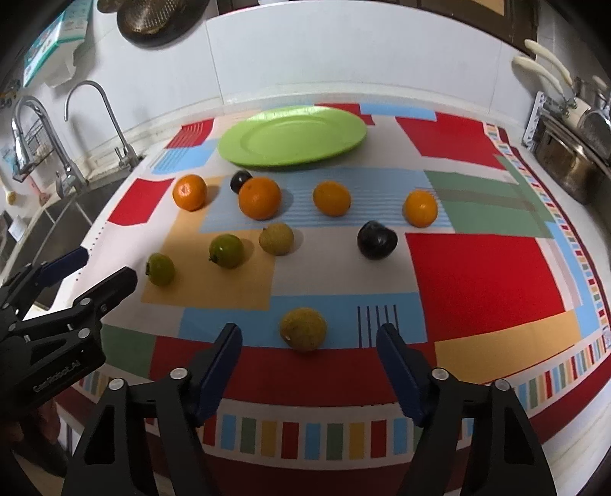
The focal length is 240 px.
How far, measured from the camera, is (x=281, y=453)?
0.105 meters

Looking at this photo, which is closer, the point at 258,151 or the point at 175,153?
the point at 258,151

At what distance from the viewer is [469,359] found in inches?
4.95

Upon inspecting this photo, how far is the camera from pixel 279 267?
183mm

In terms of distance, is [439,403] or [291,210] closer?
[439,403]

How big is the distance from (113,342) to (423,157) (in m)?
0.415

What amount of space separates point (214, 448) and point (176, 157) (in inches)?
16.05

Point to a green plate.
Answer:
[292, 137]

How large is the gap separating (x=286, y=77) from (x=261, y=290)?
404mm

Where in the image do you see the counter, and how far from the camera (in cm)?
[305,431], 11.3 cm

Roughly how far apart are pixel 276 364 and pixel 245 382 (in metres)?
0.024

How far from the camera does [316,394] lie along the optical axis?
0.127 metres

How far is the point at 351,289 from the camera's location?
6.58 inches

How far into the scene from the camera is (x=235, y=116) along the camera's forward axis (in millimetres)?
378

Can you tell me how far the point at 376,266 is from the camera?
176 mm

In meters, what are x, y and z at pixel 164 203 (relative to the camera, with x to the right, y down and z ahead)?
(-0.185, -0.075, 0.253)

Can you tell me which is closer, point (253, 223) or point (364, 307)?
point (364, 307)

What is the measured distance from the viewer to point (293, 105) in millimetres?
374

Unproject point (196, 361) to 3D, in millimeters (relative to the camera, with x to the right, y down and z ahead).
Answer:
(-43, 38, 77)
